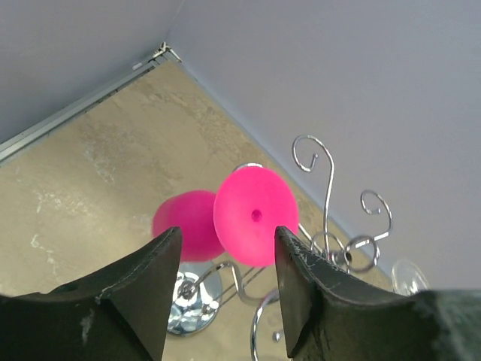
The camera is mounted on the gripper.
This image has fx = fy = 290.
[INFO] the pink bowl at (x=254, y=202) offset from fingertips along pointing direction (inches): 2.2
[INFO] left or right from the jaws to the pink bowl at (x=254, y=202): right
